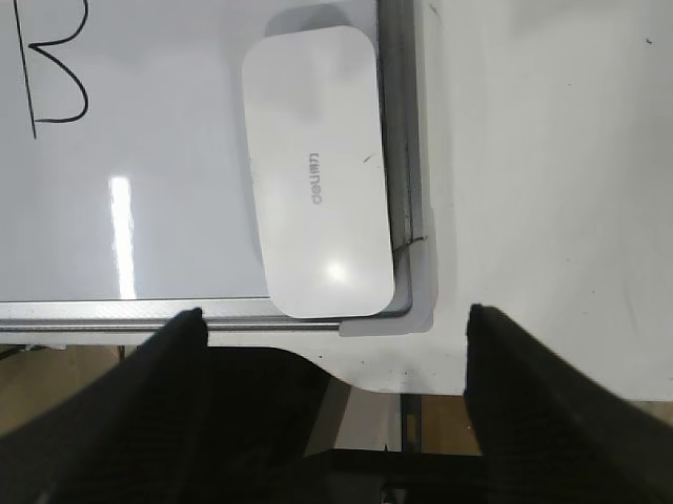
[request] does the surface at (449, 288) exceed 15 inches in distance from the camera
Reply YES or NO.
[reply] NO.
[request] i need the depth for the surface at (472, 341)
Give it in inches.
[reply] 4.5
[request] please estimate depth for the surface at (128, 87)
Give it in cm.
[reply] 28.6
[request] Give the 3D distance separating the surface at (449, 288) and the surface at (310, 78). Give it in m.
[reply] 0.136
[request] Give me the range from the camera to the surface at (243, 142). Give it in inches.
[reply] 11.0
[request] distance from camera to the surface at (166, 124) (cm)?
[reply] 28.5
